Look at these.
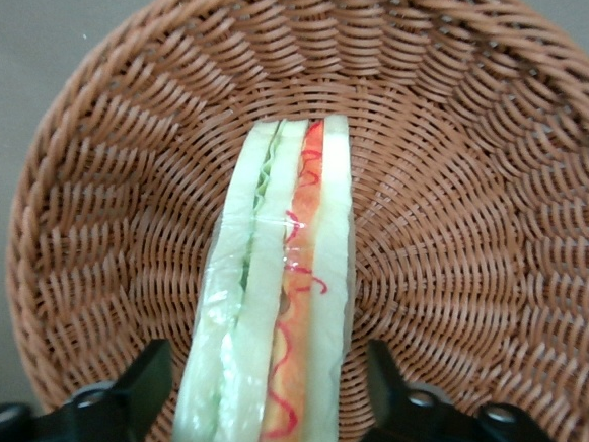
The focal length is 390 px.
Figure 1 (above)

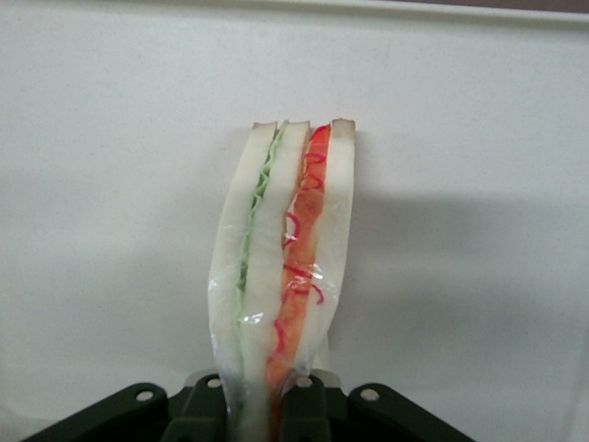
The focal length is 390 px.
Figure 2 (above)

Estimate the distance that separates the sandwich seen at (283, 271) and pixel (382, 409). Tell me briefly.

0.048 meters or so.

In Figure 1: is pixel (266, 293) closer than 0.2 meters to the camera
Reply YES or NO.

YES

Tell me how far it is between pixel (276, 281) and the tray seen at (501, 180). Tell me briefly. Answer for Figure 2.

Somewhere around 0.139 meters.

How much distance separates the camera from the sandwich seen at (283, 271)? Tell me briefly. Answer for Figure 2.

About 0.123 meters.

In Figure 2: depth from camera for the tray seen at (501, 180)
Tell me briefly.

0.197 meters from the camera.

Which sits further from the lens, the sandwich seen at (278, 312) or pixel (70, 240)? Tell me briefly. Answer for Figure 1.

Pixel (70, 240), by depth.

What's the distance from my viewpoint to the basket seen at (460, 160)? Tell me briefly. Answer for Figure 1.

I'd say 0.203 meters.

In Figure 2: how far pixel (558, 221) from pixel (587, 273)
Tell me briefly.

Estimated: 0.034 meters.

